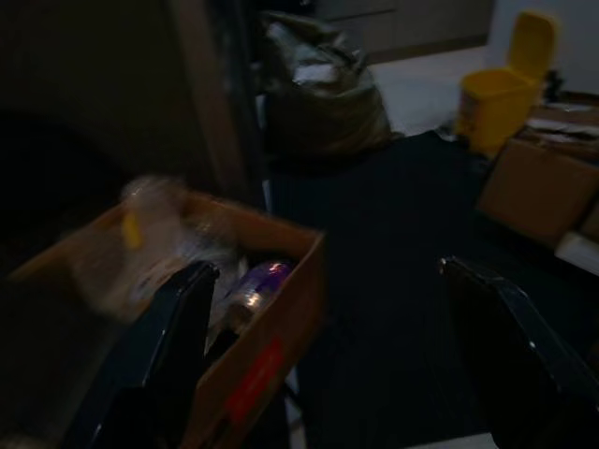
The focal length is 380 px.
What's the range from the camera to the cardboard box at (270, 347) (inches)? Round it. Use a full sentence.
The cardboard box at (270, 347) appears at a camera distance of 17 inches.
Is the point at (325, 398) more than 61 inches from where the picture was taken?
No.
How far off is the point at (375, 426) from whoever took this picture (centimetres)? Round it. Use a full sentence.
The distance from the camera to the point at (375, 426) is 82 centimetres.
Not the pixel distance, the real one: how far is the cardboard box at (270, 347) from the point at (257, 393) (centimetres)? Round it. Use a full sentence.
In the real scene, the cardboard box at (270, 347) and the point at (257, 393) are separated by 6 centimetres, point to point.
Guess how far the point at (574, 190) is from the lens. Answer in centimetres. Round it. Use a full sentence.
The point at (574, 190) lies at roughly 97 centimetres from the camera.
